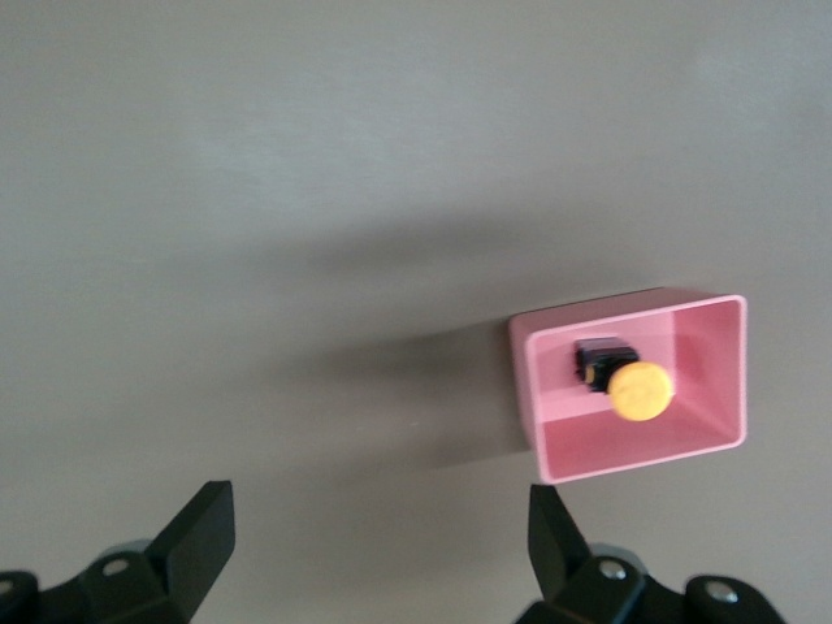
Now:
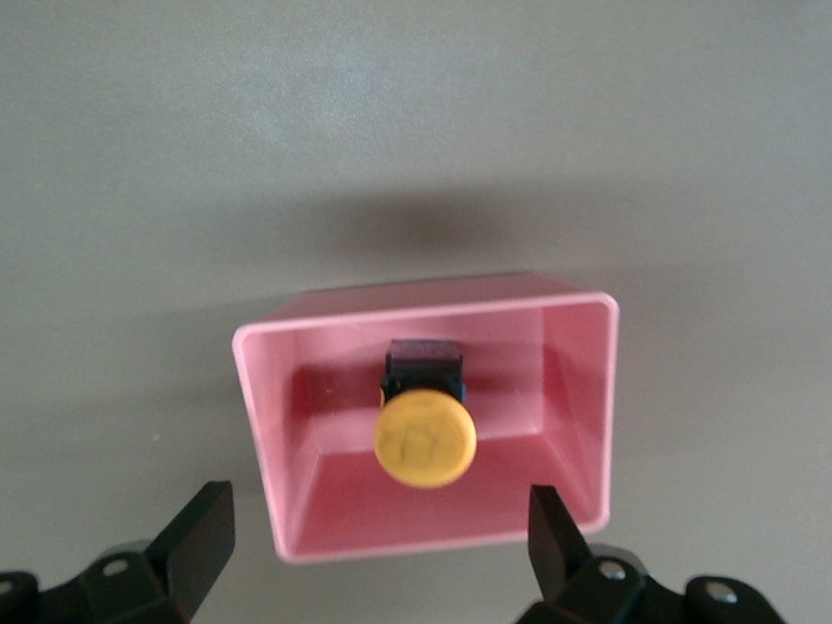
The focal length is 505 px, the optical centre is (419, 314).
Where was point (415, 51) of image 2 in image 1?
[592, 155]
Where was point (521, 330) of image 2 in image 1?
[660, 326]
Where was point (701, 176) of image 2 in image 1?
[771, 216]
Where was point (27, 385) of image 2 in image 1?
[335, 390]
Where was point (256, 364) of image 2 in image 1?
[532, 356]
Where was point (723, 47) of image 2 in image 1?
[780, 136]
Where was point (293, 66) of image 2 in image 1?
[518, 171]
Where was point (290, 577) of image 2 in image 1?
[501, 520]
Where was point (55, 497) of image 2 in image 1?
[345, 470]
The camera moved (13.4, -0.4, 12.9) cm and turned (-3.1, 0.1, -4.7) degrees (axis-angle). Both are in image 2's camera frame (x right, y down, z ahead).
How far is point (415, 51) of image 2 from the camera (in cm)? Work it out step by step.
Match in image 1: (592, 155)
Lens distortion: small
With the camera's turn undone = (592, 155) rotated by (3.1, -0.1, 4.7) degrees = (608, 140)
Disparity in x = 608 - 415 = 193 px
Pixels from centre = 608 - 419 = 189 px
Depth = (focal length · move right - pixels from centre · move ahead) / disparity = (505 · 13.4 - 189 · 12.9) / 193 = (6767 - 2438.1) / 193 = 4328.9 / 193 = 22.4 cm
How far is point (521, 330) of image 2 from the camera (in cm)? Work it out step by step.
Match in image 1: (660, 326)
Lens distortion: small
With the camera's turn undone = (660, 326) rotated by (3.1, -0.1, 4.7) degrees = (658, 318)
Disparity in x = 658 - 521 = 137 px
Pixels from centre = 658 - 419 = 239 px
Depth = (focal length · move right - pixels from centre · move ahead) / disparity = (505 · 13.4 - 239 · 12.9) / 137 = (6767 - 3083.1) / 137 = 3683.9 / 137 = 26.9 cm
